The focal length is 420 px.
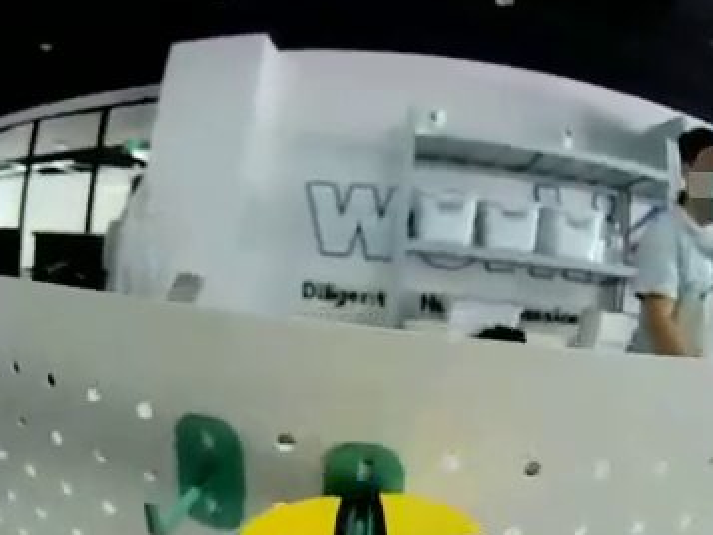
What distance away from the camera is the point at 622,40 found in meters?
1.880

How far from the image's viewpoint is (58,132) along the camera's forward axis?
3.319m

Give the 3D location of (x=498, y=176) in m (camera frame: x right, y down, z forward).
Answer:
(0.869, -0.569, 2.473)

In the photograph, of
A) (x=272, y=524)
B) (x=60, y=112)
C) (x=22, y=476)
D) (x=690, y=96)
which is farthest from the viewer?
(x=60, y=112)

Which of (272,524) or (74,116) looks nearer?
(272,524)

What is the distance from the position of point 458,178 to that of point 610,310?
1.333m

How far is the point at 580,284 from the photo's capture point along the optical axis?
2465mm

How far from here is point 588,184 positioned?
7.934ft

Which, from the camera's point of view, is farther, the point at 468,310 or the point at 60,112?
the point at 60,112

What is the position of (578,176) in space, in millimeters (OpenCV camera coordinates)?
(1341, -572, 2290)

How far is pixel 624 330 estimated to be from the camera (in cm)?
204.5

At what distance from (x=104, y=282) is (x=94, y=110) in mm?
1973

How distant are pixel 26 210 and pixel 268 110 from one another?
2.926m

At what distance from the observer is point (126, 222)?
2.335 meters

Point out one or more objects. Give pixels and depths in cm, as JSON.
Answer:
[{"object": "hook already mounted", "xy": [198, 476], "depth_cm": 12.4}, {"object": "green hook", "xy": [360, 472], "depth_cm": 11.8}, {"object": "white pegboard", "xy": [612, 482], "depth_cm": 10.9}]

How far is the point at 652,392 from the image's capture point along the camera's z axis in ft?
0.354

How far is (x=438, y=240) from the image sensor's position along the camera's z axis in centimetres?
195.7

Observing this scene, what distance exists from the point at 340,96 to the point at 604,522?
9.157 ft
